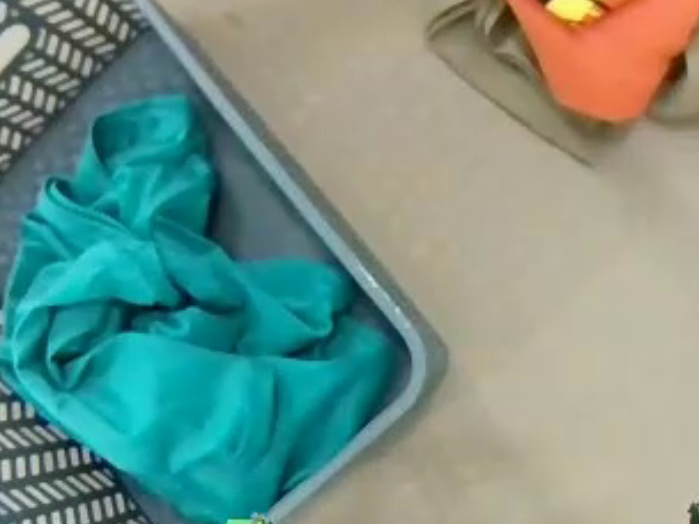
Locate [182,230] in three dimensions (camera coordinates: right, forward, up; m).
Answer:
(-0.089, 0.439, 0.016)

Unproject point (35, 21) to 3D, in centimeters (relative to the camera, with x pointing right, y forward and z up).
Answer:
(-17.7, 43.3, 13.2)

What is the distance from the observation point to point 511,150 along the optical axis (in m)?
0.437

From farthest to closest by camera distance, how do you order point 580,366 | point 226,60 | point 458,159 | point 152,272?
1. point 226,60
2. point 458,159
3. point 580,366
4. point 152,272

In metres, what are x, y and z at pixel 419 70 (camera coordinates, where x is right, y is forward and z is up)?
(0.038, 0.456, 0.107)

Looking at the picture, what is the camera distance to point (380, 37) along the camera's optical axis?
18.25 inches

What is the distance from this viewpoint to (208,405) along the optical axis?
0.386m

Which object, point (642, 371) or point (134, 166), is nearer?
point (642, 371)

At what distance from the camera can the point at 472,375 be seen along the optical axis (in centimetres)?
43.2

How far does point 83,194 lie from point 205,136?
0.258ft

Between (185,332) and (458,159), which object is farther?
(458,159)

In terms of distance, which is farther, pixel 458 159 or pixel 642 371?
pixel 458 159

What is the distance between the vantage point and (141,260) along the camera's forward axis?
0.386 metres

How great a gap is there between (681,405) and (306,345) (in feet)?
0.641

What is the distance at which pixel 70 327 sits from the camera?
38.1cm

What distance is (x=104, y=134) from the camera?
1.600ft

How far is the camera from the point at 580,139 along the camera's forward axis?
0.425 m

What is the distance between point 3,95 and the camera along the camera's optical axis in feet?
1.505

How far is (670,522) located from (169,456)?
25.4 cm

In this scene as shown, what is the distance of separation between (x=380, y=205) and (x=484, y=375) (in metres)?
0.107

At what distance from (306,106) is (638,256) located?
0.662 feet

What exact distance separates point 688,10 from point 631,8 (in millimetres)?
27

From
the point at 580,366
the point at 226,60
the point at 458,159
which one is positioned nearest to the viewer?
the point at 580,366
